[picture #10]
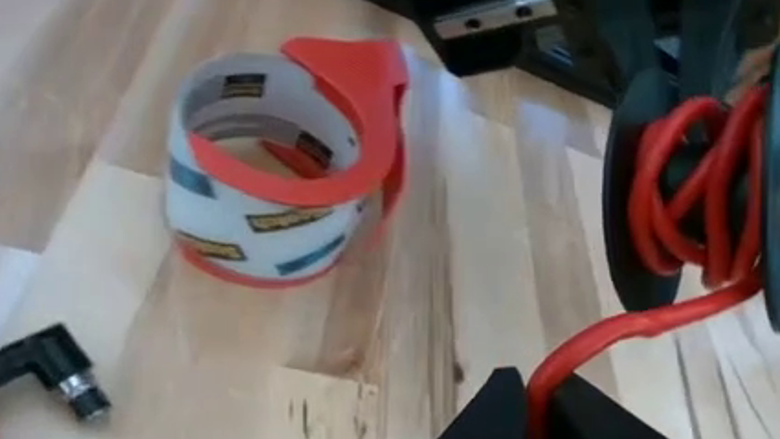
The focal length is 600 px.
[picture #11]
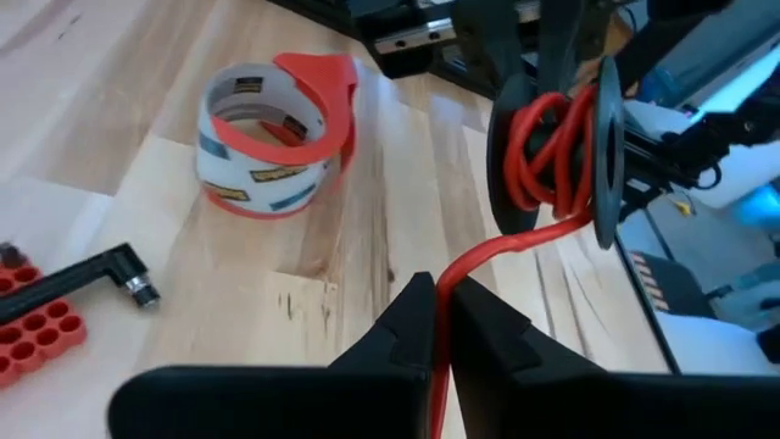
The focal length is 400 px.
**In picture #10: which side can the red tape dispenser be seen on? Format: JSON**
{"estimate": "left"}

